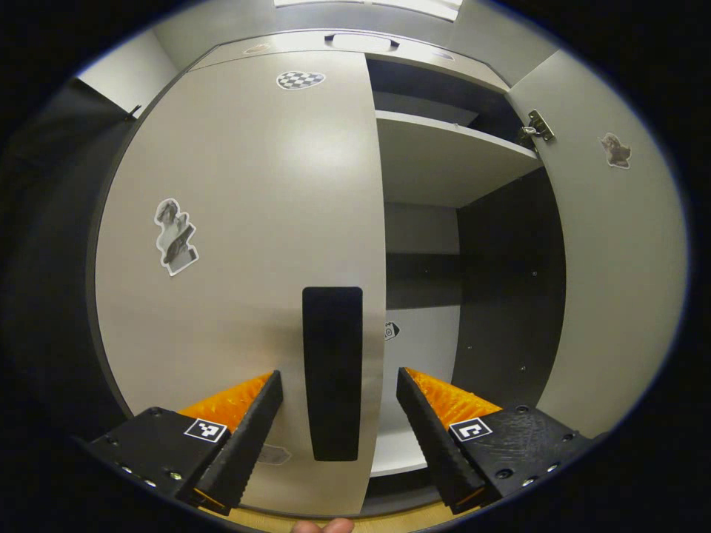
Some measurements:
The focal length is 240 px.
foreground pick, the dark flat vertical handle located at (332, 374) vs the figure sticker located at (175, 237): dark flat vertical handle
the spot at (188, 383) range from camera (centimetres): 12
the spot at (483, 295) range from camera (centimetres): 37
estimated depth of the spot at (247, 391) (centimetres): 11
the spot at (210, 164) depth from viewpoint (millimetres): 138
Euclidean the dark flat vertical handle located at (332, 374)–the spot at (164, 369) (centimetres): 14
